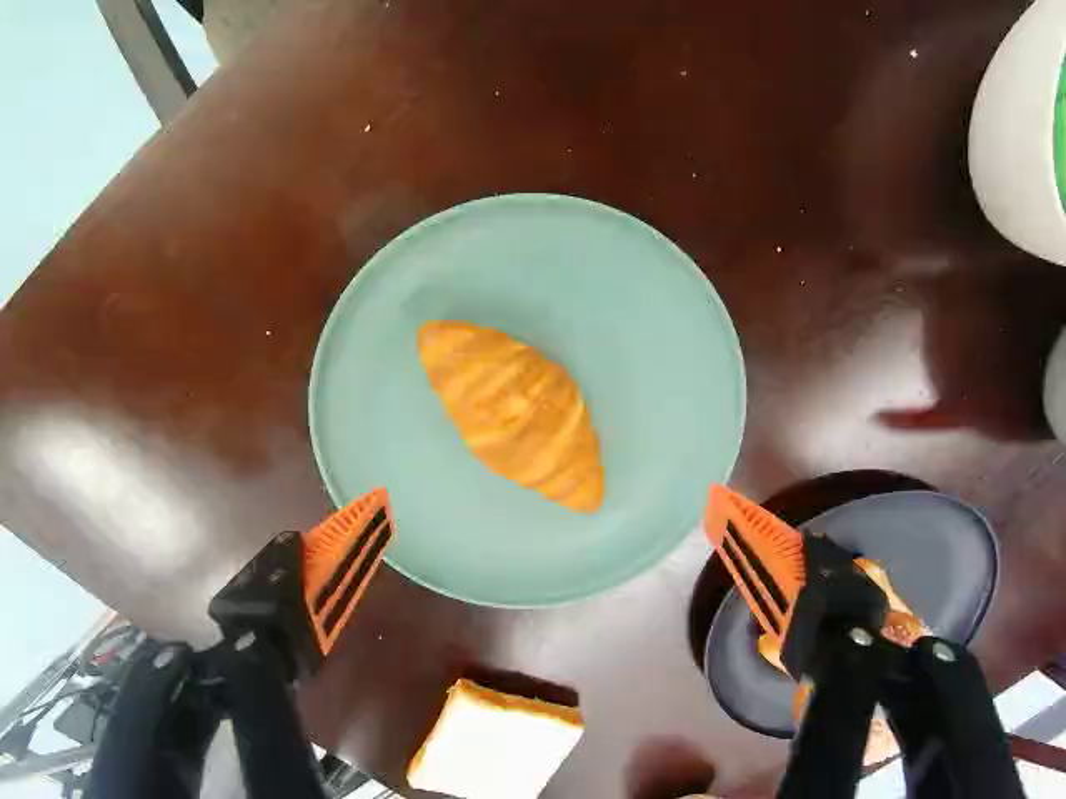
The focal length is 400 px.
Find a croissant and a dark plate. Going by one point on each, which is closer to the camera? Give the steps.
Croissant: pixel (513, 413), depth: about 20.4 cm
Dark plate: pixel (981, 558), depth: about 31.5 cm
Comparison: 20.4 < 31.5
Closer: croissant
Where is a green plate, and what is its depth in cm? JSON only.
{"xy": [648, 333], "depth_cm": 23.6}
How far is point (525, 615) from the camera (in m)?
0.303
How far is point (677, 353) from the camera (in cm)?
24.0
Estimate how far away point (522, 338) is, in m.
0.232
